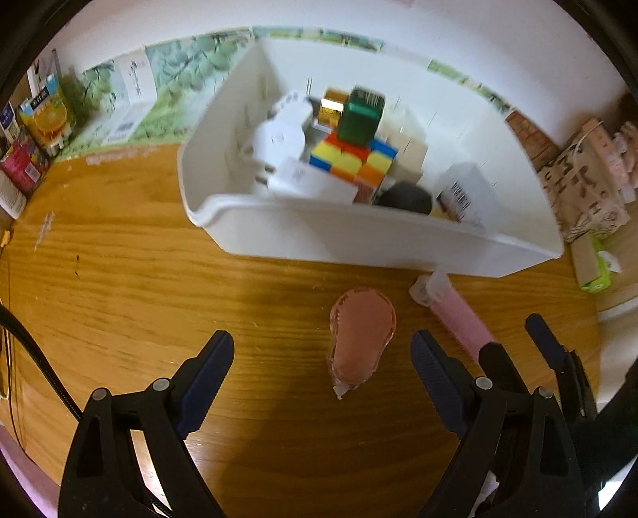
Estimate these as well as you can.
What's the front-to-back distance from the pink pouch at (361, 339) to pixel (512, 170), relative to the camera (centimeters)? Roughly 4 centimeters.
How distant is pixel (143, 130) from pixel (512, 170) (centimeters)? Roughly 46 centimeters.
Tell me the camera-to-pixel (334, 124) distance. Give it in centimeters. Roughly 16 centimeters.
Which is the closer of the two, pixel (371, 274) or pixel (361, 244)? Pixel (361, 244).
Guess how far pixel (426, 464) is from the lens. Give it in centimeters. Roughly 15 centimeters.
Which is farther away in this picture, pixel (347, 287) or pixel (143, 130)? Pixel (143, 130).
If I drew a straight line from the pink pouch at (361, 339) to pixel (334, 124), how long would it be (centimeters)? Roughly 16 centimeters.
